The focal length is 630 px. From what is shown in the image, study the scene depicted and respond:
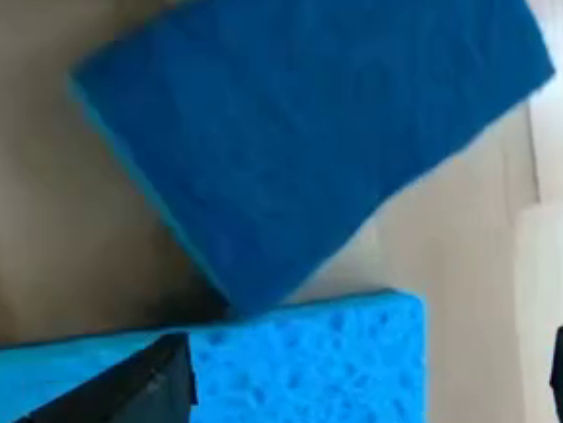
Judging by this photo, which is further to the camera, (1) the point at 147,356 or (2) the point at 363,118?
(2) the point at 363,118

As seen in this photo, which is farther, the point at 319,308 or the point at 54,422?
the point at 319,308

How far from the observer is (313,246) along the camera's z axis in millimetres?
145

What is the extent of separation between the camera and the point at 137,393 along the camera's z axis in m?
0.081

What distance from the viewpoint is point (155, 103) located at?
130 millimetres

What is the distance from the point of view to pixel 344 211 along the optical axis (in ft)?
0.482

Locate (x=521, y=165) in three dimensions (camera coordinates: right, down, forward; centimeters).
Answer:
(7.2, -1.4, 18.5)

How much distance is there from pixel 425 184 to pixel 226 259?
6.4 cm

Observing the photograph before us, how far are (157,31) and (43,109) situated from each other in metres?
0.030

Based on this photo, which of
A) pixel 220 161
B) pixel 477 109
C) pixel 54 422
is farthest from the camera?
pixel 477 109

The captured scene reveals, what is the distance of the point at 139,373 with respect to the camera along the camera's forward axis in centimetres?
8.8

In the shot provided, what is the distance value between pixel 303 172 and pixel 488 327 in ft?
0.279

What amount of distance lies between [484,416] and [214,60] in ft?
0.446

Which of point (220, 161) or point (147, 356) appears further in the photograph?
point (220, 161)

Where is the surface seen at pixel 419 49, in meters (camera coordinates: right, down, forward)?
(0.033, -0.038, 0.149)

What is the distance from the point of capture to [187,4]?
0.430 ft

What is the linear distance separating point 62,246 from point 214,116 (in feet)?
0.146

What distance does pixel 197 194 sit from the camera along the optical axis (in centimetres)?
13.5

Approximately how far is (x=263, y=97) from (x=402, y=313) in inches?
2.43

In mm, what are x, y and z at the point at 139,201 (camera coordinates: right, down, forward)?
(-32, -2, 146)

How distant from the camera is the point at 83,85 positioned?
4.94 inches

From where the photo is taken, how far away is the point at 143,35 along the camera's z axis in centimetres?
12.8

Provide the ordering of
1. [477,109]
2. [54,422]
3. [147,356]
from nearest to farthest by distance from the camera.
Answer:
[54,422] → [147,356] → [477,109]
